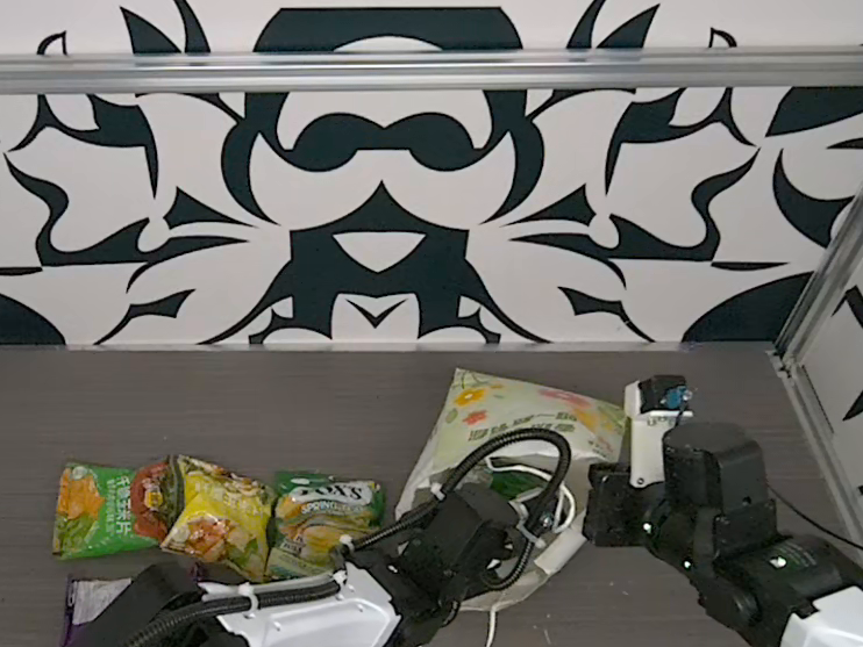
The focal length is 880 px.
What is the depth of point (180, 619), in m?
0.552
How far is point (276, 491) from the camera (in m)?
1.057
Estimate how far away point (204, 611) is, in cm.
54.0
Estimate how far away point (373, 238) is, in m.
1.142
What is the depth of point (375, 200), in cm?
110.3
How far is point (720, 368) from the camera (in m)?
1.228
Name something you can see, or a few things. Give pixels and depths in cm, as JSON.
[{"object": "yellow chips snack bag", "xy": [222, 517], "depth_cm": 97.8}, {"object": "green red snack bag", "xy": [104, 510], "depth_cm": 102.4}]
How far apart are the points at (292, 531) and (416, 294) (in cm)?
40.2
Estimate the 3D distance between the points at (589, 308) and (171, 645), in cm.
87.0
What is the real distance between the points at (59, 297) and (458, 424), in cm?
60.6
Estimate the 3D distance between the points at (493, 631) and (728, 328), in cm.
62.8
